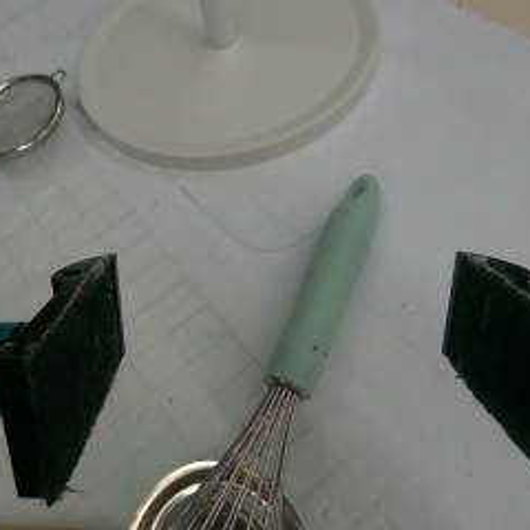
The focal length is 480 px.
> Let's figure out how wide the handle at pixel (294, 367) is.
2.3 cm
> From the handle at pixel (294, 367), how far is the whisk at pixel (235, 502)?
5.8 cm
